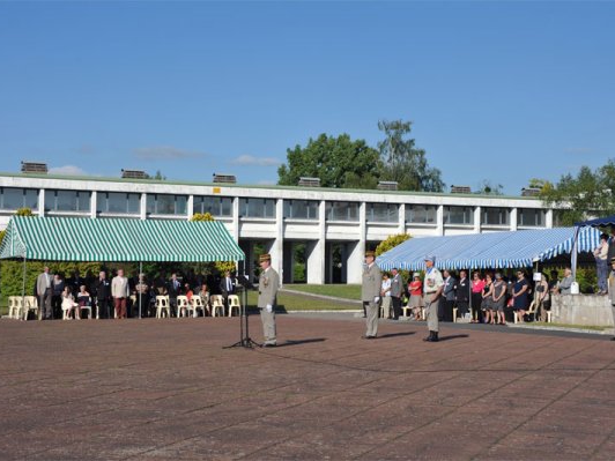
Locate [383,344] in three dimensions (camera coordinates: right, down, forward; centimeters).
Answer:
(166, 250, 1965)

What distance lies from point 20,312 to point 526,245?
1846 centimetres

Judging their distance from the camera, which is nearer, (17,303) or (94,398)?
(94,398)

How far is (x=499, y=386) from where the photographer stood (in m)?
12.5

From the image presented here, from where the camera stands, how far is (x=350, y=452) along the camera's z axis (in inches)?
314

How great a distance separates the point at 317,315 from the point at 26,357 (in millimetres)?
20094

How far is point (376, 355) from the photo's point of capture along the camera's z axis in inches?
673

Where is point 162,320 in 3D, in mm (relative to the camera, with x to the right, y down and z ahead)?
(-5131, 3190, 31874)

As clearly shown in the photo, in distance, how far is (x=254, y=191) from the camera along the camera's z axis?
7599cm

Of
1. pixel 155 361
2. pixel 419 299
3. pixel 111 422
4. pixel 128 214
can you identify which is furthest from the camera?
pixel 128 214

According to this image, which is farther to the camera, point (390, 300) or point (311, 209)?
point (311, 209)

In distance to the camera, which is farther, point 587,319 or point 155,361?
point 587,319

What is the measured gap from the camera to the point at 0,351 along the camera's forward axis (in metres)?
17.8

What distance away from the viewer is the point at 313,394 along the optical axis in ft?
38.0

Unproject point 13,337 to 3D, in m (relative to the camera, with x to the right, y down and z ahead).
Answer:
(-7.23, 2.64, 22.19)

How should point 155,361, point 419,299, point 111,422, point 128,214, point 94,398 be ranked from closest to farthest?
point 111,422 → point 94,398 → point 155,361 → point 419,299 → point 128,214

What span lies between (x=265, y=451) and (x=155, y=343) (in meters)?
12.4

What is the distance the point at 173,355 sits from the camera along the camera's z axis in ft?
55.6

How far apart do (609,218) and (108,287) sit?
18.0m

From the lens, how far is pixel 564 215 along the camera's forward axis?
7532cm

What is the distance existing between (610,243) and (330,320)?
402 inches

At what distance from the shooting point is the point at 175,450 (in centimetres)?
798

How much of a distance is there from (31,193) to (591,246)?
163ft
